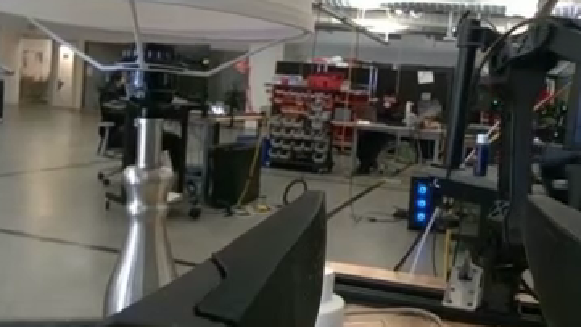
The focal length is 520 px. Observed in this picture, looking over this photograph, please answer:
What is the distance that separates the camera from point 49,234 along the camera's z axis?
3.688 m

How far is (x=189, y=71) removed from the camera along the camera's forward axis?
18.70 inches

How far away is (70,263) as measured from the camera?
3268mm

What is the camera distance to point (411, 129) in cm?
509.9

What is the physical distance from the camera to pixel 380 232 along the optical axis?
12.773 ft

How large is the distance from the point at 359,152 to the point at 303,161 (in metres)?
0.606

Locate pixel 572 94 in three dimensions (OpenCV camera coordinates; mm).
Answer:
(574, -139, 980)

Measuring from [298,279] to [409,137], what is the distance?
526.1 cm

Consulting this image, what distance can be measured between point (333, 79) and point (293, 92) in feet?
1.458

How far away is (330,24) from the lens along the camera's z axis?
18.207 ft

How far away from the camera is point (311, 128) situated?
18.143 ft

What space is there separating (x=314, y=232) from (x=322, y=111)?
5440mm

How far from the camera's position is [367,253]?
133.41 inches

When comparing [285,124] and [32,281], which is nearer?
[32,281]

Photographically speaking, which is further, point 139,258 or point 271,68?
point 271,68

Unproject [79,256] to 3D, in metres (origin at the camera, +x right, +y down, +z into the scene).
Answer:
(-1.217, 0.541, 3.358)

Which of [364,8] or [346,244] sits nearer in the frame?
[346,244]

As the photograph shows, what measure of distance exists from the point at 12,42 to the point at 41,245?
11.963 ft

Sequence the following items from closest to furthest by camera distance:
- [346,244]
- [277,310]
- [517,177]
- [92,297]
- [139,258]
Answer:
1. [277,310]
2. [139,258]
3. [517,177]
4. [92,297]
5. [346,244]

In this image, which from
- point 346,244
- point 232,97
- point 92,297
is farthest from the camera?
point 232,97

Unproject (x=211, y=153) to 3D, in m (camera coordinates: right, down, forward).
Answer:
(-0.654, -0.091, 4.666)

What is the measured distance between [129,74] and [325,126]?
507.5 cm

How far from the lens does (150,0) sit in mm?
348
